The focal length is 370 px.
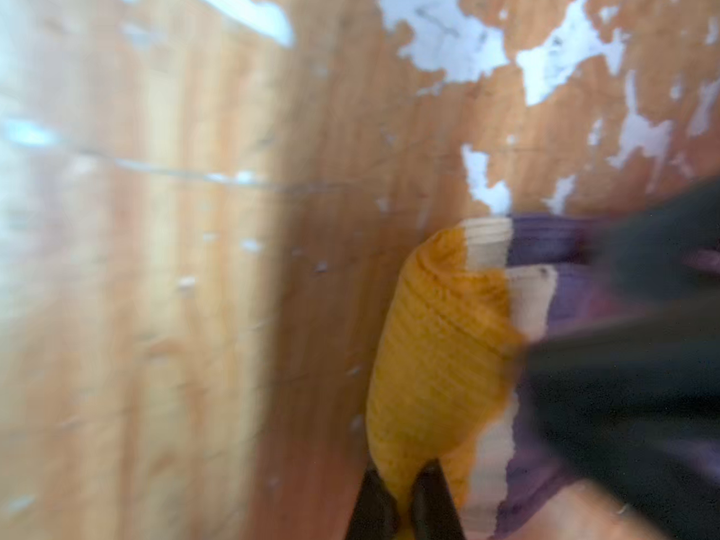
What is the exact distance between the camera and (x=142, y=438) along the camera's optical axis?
7.8 centimetres

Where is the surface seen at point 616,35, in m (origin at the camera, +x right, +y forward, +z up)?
(0.060, 0.078, 0.052)

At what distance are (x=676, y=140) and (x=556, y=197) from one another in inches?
1.86

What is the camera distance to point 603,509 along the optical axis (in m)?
0.18

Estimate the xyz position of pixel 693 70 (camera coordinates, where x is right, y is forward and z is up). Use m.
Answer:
(0.093, 0.090, 0.052)

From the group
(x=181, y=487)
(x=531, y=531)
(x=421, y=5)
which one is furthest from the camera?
(x=531, y=531)

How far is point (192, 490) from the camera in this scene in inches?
3.42

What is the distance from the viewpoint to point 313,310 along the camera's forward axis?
3.13 inches

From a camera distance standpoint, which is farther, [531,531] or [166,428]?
[531,531]

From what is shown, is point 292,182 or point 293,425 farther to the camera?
point 293,425

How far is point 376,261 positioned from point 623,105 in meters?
0.07

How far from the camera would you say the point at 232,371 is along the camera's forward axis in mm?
79

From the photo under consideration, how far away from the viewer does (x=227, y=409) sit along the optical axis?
82 mm

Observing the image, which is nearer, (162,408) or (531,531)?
(162,408)

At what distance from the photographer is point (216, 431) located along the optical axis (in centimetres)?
8.3

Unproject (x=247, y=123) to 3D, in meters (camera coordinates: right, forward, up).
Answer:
(-0.018, 0.062, 0.022)

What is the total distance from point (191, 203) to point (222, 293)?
0.65 inches

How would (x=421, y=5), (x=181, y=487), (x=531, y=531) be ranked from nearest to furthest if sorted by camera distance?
(x=421, y=5) → (x=181, y=487) → (x=531, y=531)

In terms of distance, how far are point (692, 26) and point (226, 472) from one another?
15.3 centimetres

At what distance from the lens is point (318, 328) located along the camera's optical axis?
0.268ft

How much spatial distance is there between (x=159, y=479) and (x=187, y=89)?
2.79 inches

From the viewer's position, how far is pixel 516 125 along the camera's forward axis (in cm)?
7.9

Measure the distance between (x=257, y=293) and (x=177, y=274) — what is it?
0.01 m
